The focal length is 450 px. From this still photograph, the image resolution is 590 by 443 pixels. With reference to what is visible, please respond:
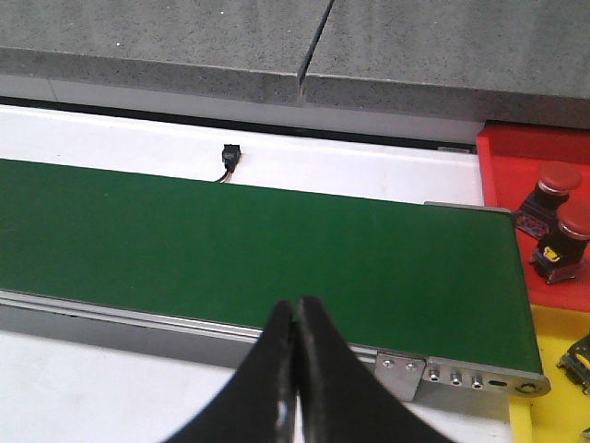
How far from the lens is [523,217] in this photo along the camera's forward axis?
46.5cm

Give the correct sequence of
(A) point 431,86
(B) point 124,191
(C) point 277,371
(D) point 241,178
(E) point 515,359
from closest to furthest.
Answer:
(C) point 277,371 → (E) point 515,359 → (B) point 124,191 → (A) point 431,86 → (D) point 241,178

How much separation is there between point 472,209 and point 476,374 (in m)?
0.152

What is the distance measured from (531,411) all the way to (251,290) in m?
0.234

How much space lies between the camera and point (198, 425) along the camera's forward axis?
0.064 meters

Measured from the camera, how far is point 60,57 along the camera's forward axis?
588mm

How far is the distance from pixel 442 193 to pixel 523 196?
0.086 meters

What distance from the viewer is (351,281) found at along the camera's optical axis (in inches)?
14.11

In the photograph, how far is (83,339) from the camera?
1.295 ft

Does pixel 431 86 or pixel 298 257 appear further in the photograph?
pixel 431 86

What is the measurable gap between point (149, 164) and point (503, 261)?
0.417 metres

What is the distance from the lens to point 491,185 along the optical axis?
1.588 ft

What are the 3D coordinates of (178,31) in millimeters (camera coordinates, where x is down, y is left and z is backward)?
(-239, 153, -612)

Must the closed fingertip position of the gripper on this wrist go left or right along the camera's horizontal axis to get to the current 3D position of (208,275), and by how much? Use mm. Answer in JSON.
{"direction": "left", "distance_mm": 70}

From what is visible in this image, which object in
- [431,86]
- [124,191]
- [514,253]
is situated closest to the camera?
[514,253]

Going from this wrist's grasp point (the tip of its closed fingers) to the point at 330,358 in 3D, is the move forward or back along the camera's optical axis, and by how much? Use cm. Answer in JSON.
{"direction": "back", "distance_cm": 3.4}

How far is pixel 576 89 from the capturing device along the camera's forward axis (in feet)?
1.612

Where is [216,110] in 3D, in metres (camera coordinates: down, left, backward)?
(-0.135, 0.102, -0.609)

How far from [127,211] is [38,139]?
29.0 cm

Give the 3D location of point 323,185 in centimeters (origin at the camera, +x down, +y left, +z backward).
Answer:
(-3.1, -3.7, -53.8)

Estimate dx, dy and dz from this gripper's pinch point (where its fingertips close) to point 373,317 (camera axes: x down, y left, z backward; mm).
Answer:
(46, -57, -220)

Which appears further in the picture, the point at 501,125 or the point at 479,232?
the point at 501,125

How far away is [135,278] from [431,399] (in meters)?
0.254

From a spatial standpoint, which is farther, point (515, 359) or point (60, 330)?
point (60, 330)

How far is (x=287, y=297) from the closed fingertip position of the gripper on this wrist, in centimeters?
23.6

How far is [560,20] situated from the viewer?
24.05 inches

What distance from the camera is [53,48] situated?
588 millimetres
